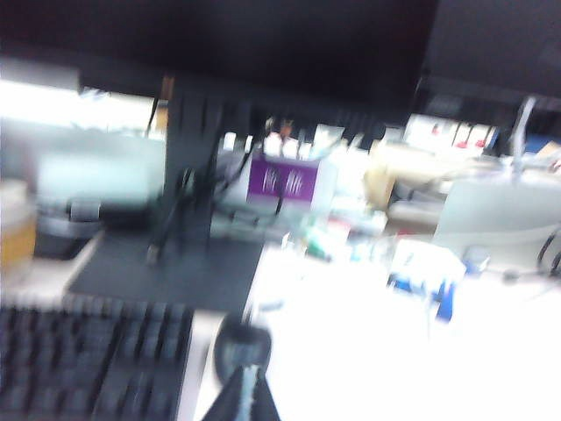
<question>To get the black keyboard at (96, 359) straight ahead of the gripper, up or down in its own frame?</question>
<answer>You'd move down.</answer>
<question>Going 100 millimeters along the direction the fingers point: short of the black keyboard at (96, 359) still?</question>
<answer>Yes</answer>
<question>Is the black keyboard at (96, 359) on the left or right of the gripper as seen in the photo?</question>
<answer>From what I can see, left.</answer>
